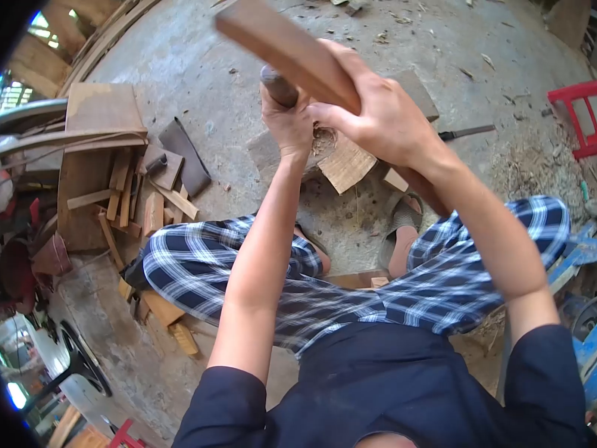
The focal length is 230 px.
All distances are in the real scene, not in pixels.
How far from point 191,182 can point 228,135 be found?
0.190 meters

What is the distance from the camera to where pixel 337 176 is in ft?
1.596

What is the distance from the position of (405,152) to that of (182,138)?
0.734 metres

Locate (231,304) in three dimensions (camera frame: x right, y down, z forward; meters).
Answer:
(-0.083, 0.097, 0.260)

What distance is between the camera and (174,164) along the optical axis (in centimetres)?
67.0

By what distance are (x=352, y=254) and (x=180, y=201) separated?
22.64 inches

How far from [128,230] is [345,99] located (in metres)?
0.928

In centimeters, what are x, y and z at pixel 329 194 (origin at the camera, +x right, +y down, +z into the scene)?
(8.7, -8.5, 64.8)

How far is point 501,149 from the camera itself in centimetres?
52.2

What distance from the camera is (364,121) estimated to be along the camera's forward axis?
180mm

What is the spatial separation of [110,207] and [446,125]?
122.7 centimetres

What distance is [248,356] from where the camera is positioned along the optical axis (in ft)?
0.685

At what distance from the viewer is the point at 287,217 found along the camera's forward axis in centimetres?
30.7

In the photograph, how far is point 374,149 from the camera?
0.605 feet

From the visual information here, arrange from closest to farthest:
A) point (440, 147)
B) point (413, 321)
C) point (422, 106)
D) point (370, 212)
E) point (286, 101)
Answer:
1. point (440, 147)
2. point (286, 101)
3. point (413, 321)
4. point (422, 106)
5. point (370, 212)

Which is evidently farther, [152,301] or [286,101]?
[152,301]

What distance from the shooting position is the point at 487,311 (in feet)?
0.966

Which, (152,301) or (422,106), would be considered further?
(152,301)

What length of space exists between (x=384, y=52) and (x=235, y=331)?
81.0cm

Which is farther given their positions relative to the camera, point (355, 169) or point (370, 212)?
point (370, 212)

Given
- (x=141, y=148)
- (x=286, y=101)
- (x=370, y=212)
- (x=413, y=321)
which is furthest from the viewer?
(x=141, y=148)

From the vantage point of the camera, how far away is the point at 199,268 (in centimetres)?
31.9

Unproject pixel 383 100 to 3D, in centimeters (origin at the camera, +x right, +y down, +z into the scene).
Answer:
(7.0, -10.5, 16.4)
